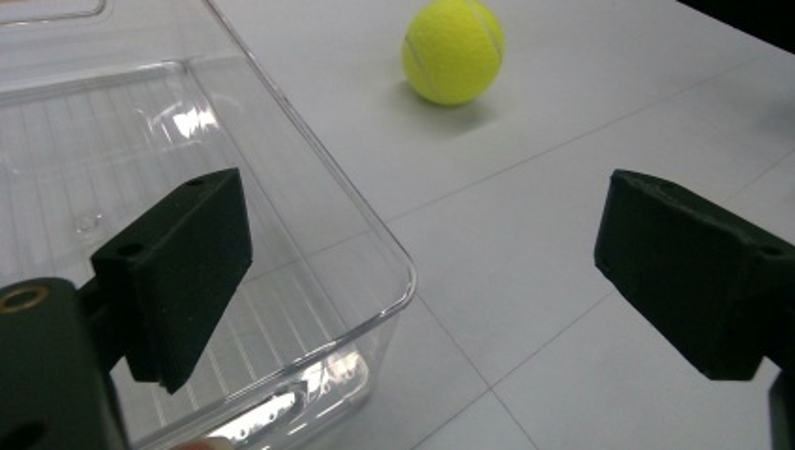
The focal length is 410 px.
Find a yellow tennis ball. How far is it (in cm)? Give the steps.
Location: (454, 42)
Opposite edges: (404, 52), (503, 52)
Size in pixels = 503 - 404 = 99 px
Real size ≈ 6.2 cm
Depth = focal length × real size / size in pixels = 410 × 6.2 / 99 = 25.7 cm
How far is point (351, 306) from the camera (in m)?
0.17
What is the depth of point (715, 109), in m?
0.35
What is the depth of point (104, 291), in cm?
6.4
